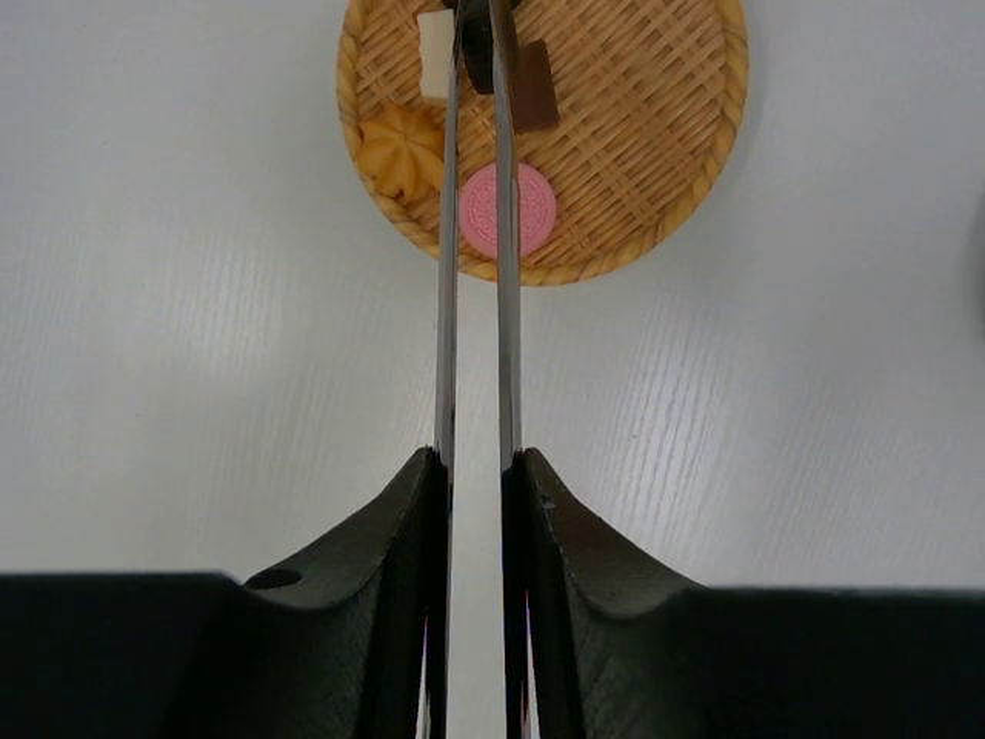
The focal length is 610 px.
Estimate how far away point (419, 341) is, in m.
0.299
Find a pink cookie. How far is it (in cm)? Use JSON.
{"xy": [477, 199], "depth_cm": 26.8}
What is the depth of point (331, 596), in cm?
6.1
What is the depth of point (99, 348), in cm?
31.1
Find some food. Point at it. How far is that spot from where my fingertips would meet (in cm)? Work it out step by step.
Where the fingertips would meet: at (477, 456), depth ~ 14.9 cm
Food: at (397, 154), depth ~ 26.0 cm
Ahead = object depth - fingertip depth = 26.0 - 14.9 = 11.1 cm
Right of the fingertips ~ -3.7 cm
Down from the fingertips ~ -11.5 cm
Straight-line distance = sqrt(ahead**2 + right**2 + down**2) = sqrt(11.1**2 + (-3.7)**2 + (-11.5)**2) = 16.4 cm
